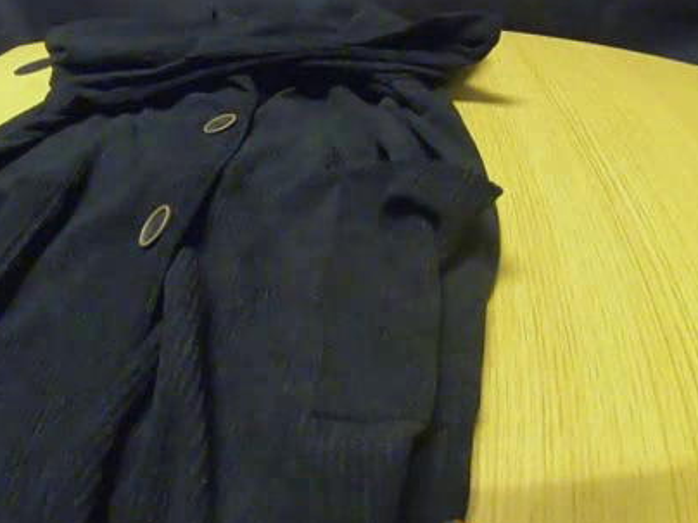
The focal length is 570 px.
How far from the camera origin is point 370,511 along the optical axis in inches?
5.10

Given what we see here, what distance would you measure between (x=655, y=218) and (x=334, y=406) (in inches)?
8.31

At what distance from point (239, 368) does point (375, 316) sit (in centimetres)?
4.8

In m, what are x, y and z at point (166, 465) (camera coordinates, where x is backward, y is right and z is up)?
(-0.144, -0.050, -0.064)

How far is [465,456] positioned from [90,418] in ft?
0.373

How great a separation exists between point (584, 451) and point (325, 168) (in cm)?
17.3

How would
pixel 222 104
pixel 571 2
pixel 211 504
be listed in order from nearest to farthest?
pixel 211 504, pixel 222 104, pixel 571 2

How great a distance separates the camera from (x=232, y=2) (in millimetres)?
750

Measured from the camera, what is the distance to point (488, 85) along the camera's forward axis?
1.358 ft

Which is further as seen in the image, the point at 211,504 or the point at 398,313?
the point at 398,313

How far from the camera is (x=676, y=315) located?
206 millimetres

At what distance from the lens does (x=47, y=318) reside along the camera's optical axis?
19.1 centimetres

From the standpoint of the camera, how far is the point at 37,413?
0.158m

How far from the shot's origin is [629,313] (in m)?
0.207

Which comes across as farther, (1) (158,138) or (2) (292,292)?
(1) (158,138)

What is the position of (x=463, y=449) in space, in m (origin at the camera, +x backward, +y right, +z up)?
(-0.153, 0.034, -0.059)

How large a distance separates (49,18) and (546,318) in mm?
935

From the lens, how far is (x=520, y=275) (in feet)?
0.737

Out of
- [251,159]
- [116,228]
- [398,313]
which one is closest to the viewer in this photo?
[398,313]

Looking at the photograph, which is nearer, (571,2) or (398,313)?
(398,313)

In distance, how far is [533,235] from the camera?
24.8cm

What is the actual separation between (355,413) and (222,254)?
0.097m

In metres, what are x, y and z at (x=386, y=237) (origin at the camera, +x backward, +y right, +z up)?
(-0.214, 0.014, 0.011)
